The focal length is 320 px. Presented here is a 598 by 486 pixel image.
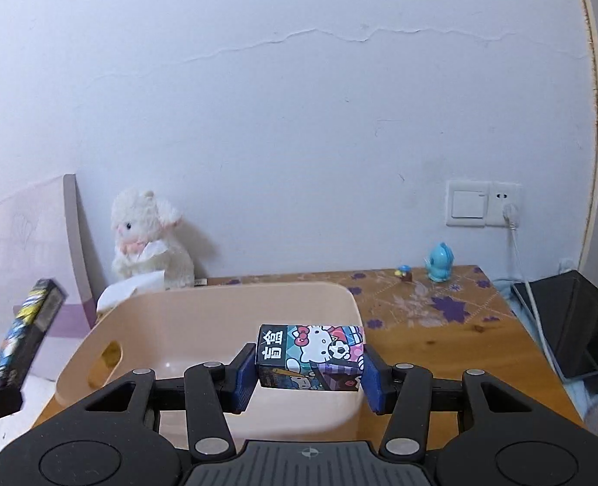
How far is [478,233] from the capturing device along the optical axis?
1.906ft

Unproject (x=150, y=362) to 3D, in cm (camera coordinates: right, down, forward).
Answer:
(-20.9, 16.1, 39.5)

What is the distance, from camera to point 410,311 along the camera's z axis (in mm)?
485

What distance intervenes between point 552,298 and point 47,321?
76.8 centimetres

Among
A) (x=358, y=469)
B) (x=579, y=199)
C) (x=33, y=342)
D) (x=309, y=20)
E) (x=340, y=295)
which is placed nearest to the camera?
(x=358, y=469)

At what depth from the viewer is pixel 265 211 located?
23.99 inches

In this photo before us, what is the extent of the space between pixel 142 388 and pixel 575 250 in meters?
0.85

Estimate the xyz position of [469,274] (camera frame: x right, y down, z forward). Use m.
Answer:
(0.331, 0.055, 0.567)

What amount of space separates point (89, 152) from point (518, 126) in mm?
881

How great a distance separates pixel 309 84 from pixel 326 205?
225 mm

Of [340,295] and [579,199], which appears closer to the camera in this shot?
[340,295]

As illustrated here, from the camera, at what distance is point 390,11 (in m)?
0.45

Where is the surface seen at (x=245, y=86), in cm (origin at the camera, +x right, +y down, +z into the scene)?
(-9.5, -28.0, 52.5)

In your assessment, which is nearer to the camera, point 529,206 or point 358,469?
point 358,469

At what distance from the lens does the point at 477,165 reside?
0.53 metres

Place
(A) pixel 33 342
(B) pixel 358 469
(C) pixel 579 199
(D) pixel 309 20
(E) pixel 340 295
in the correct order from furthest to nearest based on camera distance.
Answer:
(C) pixel 579 199 > (D) pixel 309 20 > (E) pixel 340 295 > (A) pixel 33 342 > (B) pixel 358 469

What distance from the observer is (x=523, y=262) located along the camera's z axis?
590mm

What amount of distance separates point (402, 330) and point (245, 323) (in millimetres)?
225

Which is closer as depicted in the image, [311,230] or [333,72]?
[333,72]

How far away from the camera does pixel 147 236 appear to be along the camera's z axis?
1.740 feet

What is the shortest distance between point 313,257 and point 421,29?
0.49 meters

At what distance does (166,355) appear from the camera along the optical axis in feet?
1.34

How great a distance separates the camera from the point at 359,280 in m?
0.59
